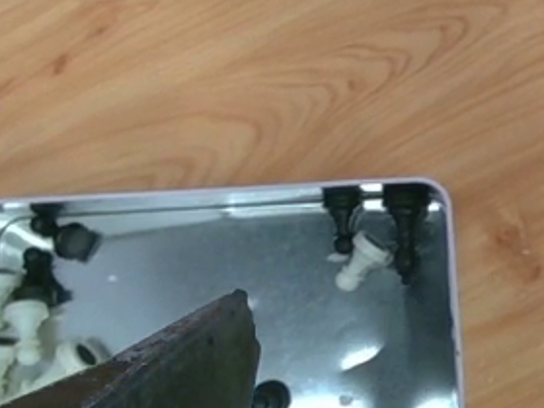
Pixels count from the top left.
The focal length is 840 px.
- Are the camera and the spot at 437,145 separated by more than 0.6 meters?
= No.
